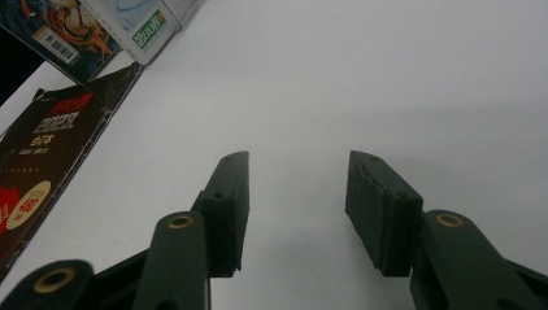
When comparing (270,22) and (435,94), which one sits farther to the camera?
(270,22)

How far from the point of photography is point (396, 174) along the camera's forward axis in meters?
0.08

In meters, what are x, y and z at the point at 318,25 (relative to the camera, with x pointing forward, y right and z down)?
(0.204, 0.032, -0.094)

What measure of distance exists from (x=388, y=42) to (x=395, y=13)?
1.07 inches

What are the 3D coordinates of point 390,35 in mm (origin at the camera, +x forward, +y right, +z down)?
(166, 69, -71)

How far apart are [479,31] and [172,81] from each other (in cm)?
22.5

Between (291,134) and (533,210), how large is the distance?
10.3cm

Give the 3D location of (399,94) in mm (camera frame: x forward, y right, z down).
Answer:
(140, 62, -30)

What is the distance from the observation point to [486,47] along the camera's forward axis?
0.13 m

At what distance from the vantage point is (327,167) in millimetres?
134

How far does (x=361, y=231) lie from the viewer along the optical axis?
0.281 ft

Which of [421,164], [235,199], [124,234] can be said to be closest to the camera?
[235,199]

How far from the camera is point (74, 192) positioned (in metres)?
0.22

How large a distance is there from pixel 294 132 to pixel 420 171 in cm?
6.6

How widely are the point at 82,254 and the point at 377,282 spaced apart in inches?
6.86

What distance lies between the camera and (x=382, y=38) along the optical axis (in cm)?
16.8

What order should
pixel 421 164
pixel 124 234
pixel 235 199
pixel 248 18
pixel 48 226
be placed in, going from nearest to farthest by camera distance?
pixel 235 199, pixel 421 164, pixel 124 234, pixel 48 226, pixel 248 18

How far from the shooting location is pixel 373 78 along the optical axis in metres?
0.15

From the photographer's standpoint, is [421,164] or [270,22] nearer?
[421,164]

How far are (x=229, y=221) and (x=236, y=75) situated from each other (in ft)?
0.52

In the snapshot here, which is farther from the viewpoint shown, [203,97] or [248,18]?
[248,18]

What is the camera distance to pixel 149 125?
227mm

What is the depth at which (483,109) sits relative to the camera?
0.384ft
